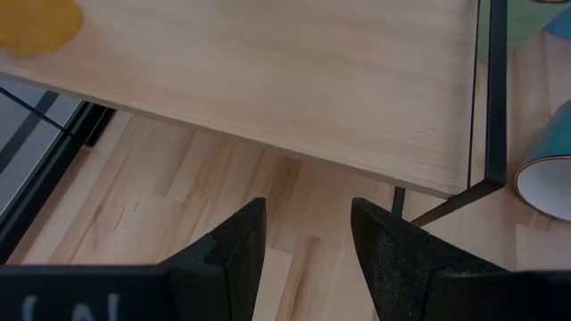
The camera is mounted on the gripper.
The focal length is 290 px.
[INFO] the orange mug @ 40,22 L/R: left
[INFO] the ribbed teal ceramic mug @ 544,174 side-to-side offset: right: 262 millimetres
[INFO] TCP to the orange mug @ 40,22 along tool axis: 145 millimetres
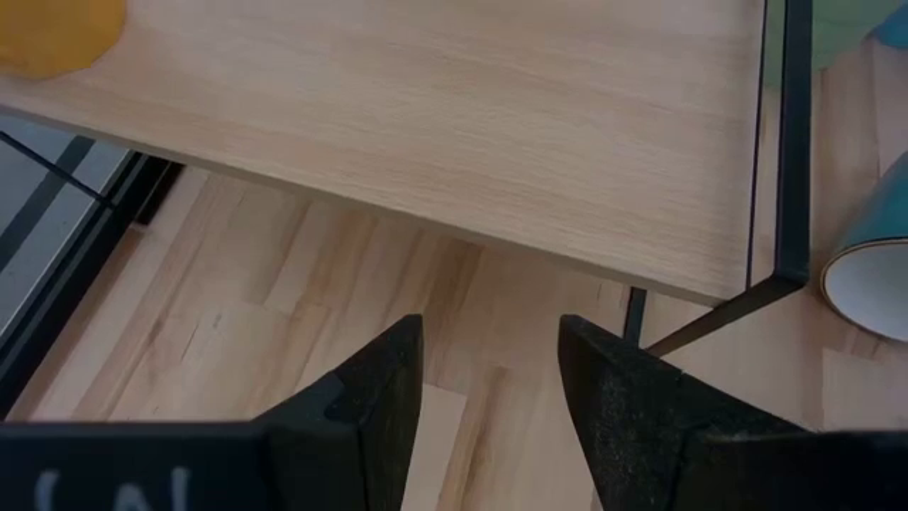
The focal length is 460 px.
[INFO] the ribbed teal ceramic mug @ 866,274 L/R: right
[INFO] the orange mug @ 58,33 side-to-side offset: left: 202 millimetres
[INFO] TCP to the orange mug @ 58,33 along tool axis: 145 millimetres
